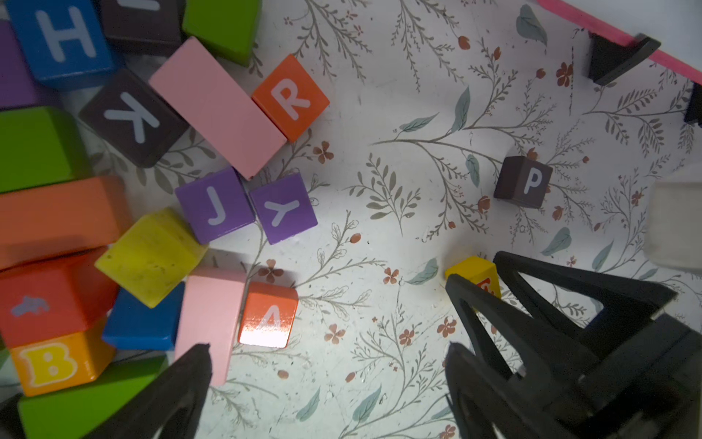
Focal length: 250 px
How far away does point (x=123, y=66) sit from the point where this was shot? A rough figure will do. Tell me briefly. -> Roughly 116 mm from the viewpoint.
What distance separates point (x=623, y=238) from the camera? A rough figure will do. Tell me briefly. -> Maybe 234 mm.
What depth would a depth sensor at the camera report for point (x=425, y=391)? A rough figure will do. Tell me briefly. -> 204 mm or so.
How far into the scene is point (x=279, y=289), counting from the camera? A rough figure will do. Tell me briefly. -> Approximately 152 mm.
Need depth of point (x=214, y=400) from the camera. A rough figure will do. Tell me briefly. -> Roughly 159 mm from the viewpoint.
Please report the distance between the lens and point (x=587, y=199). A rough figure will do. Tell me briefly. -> 214 mm or so.
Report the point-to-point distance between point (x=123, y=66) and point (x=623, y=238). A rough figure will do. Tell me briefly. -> About 404 mm, straight-line.
